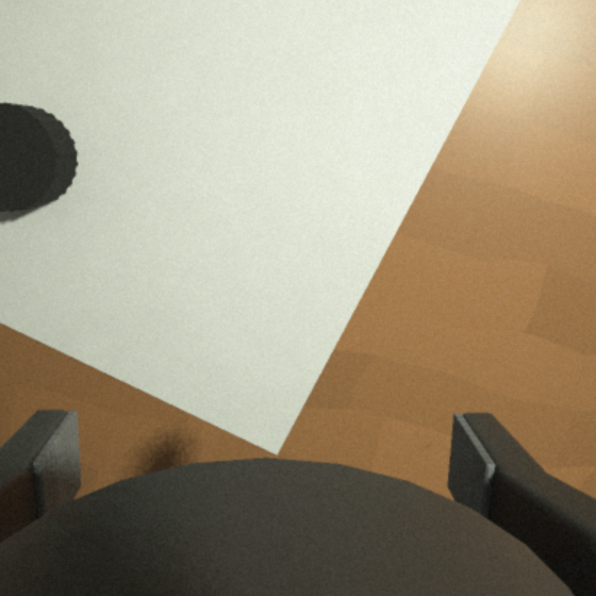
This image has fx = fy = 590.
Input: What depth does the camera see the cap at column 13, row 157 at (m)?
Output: About 0.28 metres
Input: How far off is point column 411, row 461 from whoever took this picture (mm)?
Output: About 340 millimetres
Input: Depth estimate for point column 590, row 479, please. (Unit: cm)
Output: About 34 centimetres
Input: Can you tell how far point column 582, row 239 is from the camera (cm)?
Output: About 30 centimetres
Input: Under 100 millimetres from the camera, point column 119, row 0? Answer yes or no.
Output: No
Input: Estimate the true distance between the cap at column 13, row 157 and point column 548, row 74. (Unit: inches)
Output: About 10 inches
